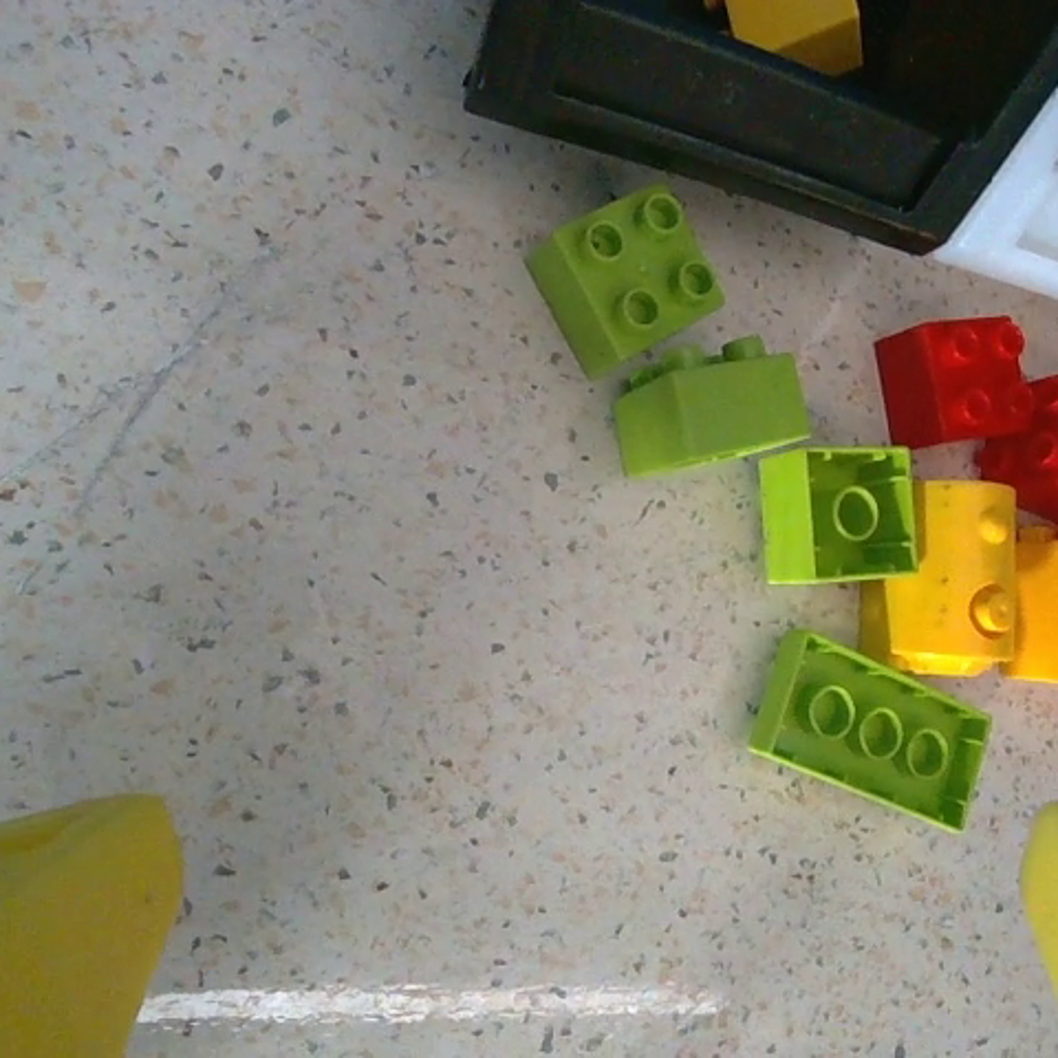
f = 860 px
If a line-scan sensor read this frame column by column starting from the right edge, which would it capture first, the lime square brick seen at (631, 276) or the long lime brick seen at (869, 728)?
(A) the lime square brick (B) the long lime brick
(B) the long lime brick
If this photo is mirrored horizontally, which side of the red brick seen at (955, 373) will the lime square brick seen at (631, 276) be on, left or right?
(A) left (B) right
(B) right
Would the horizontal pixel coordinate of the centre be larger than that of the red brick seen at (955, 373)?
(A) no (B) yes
(A) no
